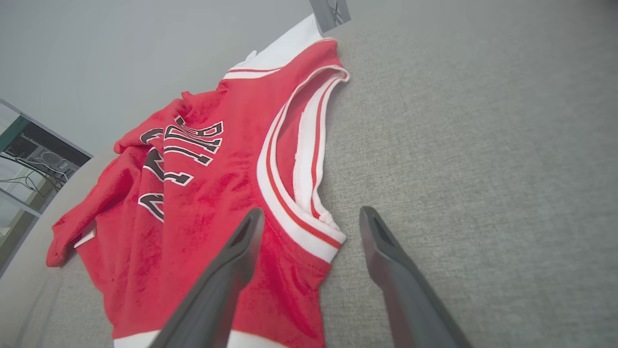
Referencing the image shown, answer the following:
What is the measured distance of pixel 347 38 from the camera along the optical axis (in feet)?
0.83

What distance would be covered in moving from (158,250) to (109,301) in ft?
0.15

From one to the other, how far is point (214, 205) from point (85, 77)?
2.610 ft

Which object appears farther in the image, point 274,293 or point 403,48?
point 403,48

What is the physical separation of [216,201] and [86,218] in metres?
0.18

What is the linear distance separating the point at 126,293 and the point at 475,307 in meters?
0.20

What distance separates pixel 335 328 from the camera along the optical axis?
0.329ft

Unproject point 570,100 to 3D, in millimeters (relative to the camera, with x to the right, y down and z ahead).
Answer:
(127, -35, 108)

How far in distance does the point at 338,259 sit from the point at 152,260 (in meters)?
0.14

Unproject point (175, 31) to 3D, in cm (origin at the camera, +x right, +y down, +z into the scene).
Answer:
(-31.8, -34.0, 56.0)

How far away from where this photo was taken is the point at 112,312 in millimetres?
155

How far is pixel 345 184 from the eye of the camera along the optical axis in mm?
137

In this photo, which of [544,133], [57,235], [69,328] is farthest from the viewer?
[57,235]

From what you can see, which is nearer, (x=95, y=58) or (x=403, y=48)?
(x=403, y=48)

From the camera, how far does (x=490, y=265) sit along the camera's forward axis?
88 mm

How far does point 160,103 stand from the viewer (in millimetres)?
712

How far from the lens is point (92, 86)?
66.8 cm

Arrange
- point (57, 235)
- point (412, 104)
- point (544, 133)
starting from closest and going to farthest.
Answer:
point (544, 133) < point (412, 104) < point (57, 235)

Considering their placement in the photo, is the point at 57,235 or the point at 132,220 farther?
the point at 57,235

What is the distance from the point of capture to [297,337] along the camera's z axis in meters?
0.10

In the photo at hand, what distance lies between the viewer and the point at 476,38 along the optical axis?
16.5cm

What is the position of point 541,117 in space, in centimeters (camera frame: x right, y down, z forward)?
(11.2, -2.7, 11.0)

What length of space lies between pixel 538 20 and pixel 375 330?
21.6cm
